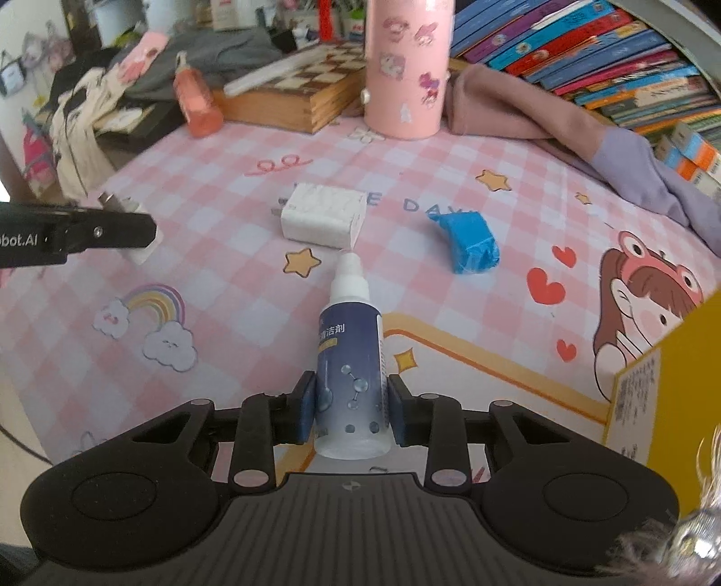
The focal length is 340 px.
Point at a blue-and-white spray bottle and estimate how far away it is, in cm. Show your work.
Location: (352, 347)
Endpoints: (317, 359), (383, 352)
Size in pixels = √((383 − 317)² + (359 − 352)²) = 66 px
True size ≈ 2.6 cm
Depth = focal length × true size ÷ size in pixels = 340 × 2.6 ÷ 66 = 13.4 cm
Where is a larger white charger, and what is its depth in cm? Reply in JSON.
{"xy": [322, 216], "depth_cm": 21.3}
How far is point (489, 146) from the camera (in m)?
0.32
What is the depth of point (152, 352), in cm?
18.6
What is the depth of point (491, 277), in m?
0.22
